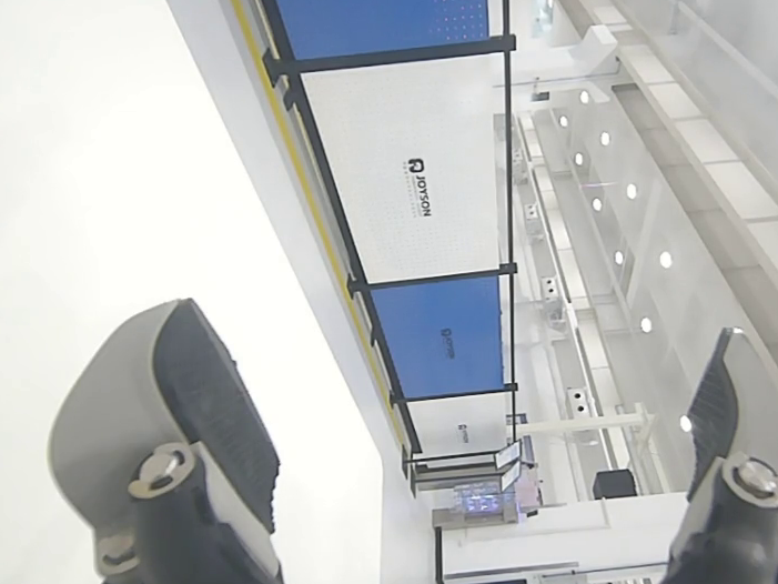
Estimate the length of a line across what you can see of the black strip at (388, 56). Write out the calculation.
True size: about 100.1 cm
Edge pixels: (278, 70), (515, 42)
Size in the image = sqrt((515 - 278)^2 + (70 - 42)^2) = 239 px
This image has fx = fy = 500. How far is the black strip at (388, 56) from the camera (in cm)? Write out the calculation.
Depth = focal length * true size / size in the image = 500 * 100.1 / 239 = 209.4 cm
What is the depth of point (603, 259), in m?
6.144
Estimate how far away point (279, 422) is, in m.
0.531
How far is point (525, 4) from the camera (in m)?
6.122
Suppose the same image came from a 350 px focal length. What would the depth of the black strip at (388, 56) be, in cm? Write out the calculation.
Depth = focal length * true size / size in the image = 350 * 100.1 / 239 = 146.6 cm
